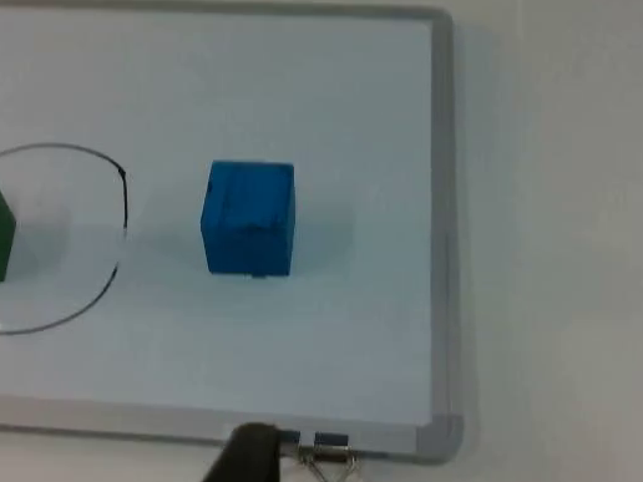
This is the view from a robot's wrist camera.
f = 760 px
measured depth of the small metal clip at (x=327, y=463):
383 millimetres
nearer to lens (pixel (x=450, y=136) / the blue cube at (x=247, y=218)):
the blue cube at (x=247, y=218)
pixel (x=25, y=157) distance from lens:
524 millimetres
depth to pixel (x=106, y=162):
519 millimetres
distance from camera to pixel (x=294, y=64):
581 millimetres
estimated depth of pixel (x=358, y=461):
383 millimetres
